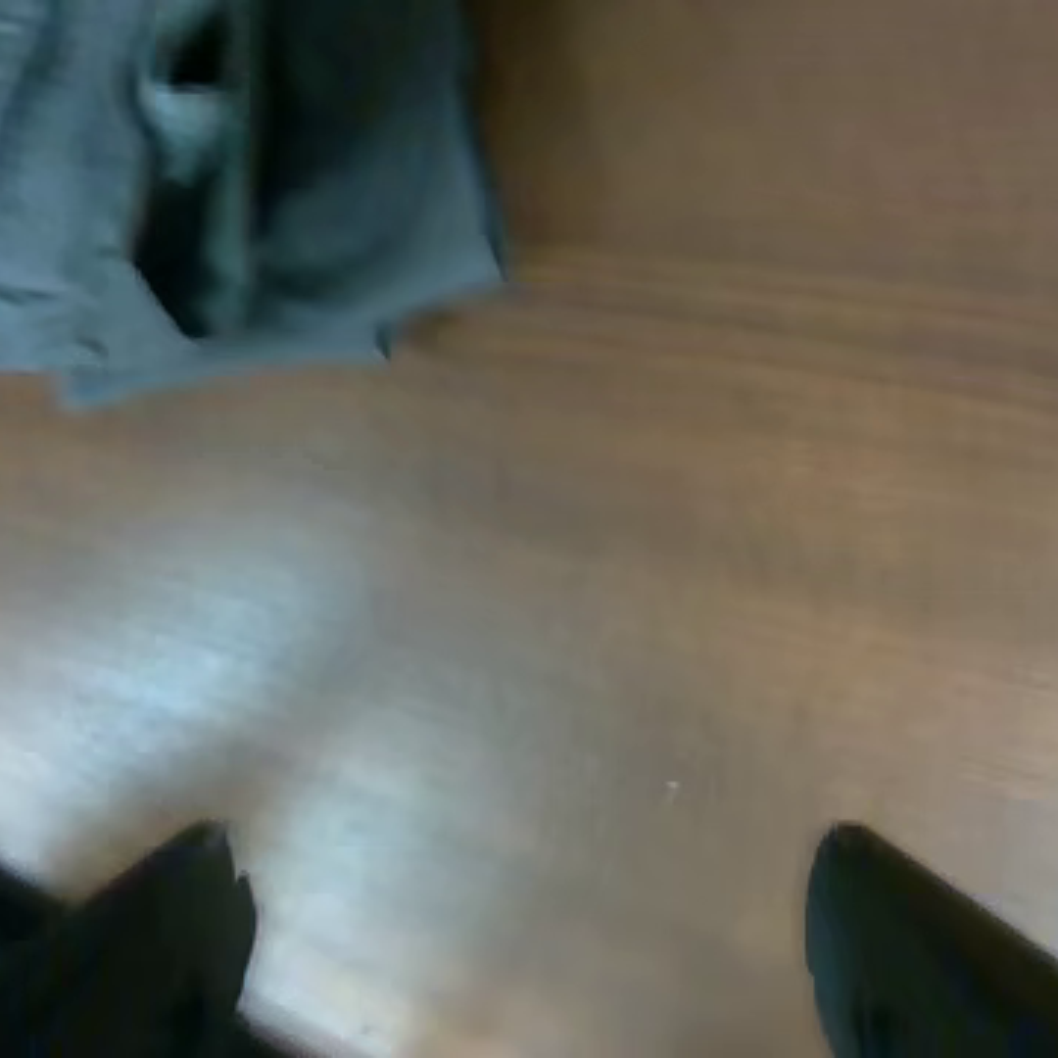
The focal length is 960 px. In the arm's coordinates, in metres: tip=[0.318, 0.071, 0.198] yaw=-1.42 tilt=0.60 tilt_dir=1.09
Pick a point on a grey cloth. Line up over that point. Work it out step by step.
Grey cloth: pixel (189, 177)
Spot straight below the gripper: (871, 593)
Error right in the picture: about -0.221 m
Error up in the picture: about 0.133 m
Picture right, in the arm's axes = (cos(yaw), sin(yaw)) = (cos(-1.42), sin(-1.42)) = (0.150, -0.989)
Picture up, in the arm's axes = (-sin(yaw), cos(yaw)) = (0.989, 0.150)
Move = error right * picture right + error up * picture up = -0.221 * (0.150, -0.989) + 0.133 * (0.989, 0.150) = (0.098, 0.239) m
New position = tip + move = (0.318, 0.071) + (0.098, 0.239) = (0.416, 0.310) m
Distance to move = sqrt(0.098^2 + 0.239^2) = 0.258 m
Already lined up (within 0.02 m)? 0.258 >= 0.02, so no
